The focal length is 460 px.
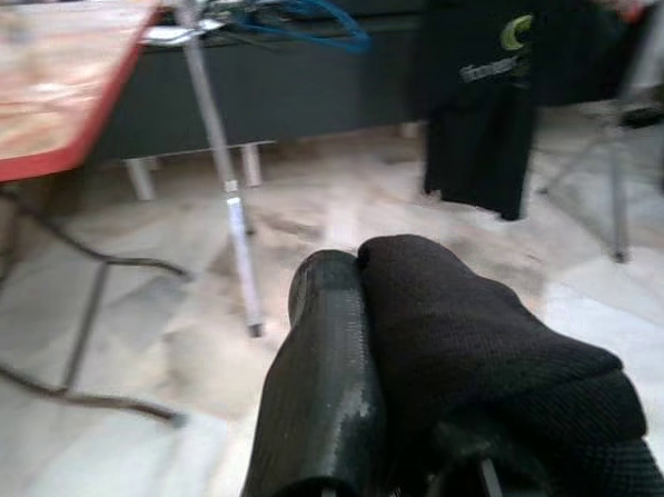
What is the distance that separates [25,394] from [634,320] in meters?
1.482

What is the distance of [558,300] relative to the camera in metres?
1.202

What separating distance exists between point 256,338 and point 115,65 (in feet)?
2.405

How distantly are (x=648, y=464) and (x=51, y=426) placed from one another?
116.2 centimetres

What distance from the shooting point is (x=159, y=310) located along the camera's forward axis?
122.3 cm

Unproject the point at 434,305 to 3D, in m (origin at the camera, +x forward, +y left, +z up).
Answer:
(0.073, -0.016, -0.009)

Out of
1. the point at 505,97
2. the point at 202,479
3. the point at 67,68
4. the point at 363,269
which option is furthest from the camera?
the point at 505,97

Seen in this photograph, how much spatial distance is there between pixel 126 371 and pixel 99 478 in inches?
9.66

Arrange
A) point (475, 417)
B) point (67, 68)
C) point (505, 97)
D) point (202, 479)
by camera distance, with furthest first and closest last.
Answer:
point (505, 97) → point (202, 479) → point (67, 68) → point (475, 417)

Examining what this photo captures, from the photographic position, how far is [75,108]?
454mm

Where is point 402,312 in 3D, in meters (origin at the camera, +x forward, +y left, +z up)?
(0.074, -0.011, -0.011)

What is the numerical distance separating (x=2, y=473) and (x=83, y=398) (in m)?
0.230

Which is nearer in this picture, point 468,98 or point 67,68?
point 67,68

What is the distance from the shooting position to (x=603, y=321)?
113.8 centimetres

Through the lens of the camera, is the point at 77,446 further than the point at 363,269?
Yes

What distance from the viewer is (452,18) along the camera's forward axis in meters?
1.027

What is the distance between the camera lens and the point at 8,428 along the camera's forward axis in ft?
3.183

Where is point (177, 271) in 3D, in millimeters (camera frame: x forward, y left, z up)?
(1277, 435, -67)

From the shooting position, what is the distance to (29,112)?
1.441 ft

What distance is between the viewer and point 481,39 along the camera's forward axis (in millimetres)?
1031

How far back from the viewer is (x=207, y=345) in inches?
44.31

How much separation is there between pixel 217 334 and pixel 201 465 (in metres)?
0.335

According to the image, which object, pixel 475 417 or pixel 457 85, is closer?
pixel 475 417
